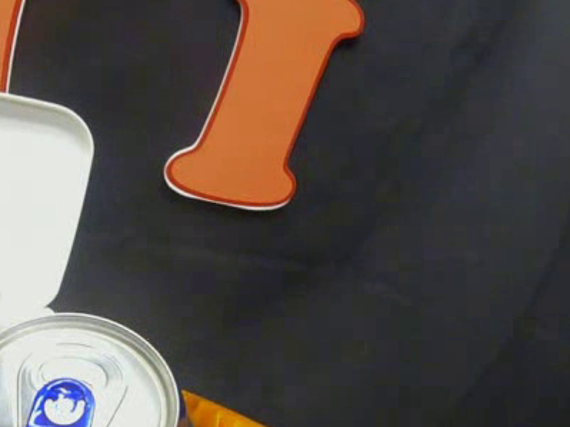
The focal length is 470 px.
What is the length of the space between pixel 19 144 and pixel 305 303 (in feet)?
1.661

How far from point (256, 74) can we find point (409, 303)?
0.395m

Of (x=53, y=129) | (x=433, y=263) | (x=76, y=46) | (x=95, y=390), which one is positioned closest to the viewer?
(x=95, y=390)

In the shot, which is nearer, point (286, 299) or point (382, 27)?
point (382, 27)

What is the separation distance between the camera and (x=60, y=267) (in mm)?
331

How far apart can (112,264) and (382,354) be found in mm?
412

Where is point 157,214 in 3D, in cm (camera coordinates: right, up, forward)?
(-14.5, -0.2, 50.8)

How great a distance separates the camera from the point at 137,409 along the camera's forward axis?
0.110 metres

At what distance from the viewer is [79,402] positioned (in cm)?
10.3

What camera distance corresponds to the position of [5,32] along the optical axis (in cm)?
33.3

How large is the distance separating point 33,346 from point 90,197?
390mm

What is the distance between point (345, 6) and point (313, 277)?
40.3cm

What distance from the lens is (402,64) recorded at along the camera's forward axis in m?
0.538

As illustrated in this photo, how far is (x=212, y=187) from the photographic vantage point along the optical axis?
514 millimetres

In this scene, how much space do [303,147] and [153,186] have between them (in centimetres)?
18.2

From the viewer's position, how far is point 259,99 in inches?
18.86

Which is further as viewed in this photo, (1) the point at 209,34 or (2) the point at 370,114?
(2) the point at 370,114

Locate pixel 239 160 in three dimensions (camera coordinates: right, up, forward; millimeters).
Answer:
(-50, 66, 509)

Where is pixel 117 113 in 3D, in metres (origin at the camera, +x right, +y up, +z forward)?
(-0.162, 0.115, 0.426)

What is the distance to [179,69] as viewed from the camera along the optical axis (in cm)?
42.9

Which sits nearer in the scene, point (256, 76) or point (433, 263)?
point (256, 76)

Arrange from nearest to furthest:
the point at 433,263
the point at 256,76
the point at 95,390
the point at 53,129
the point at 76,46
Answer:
1. the point at 95,390
2. the point at 53,129
3. the point at 76,46
4. the point at 256,76
5. the point at 433,263

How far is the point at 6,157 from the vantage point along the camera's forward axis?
0.908 ft
